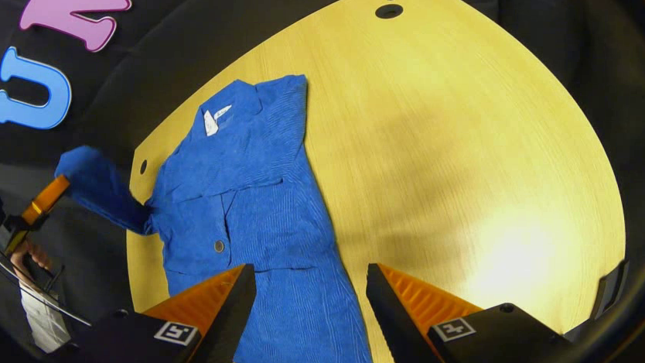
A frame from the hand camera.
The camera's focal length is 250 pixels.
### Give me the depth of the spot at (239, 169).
0.397 metres

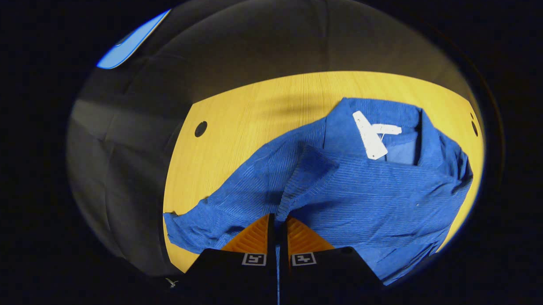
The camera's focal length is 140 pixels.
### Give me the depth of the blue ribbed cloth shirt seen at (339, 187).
0.160 metres

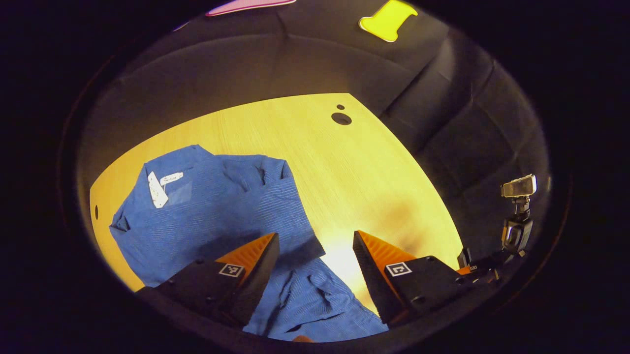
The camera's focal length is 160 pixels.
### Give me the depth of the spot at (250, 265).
0.085 metres

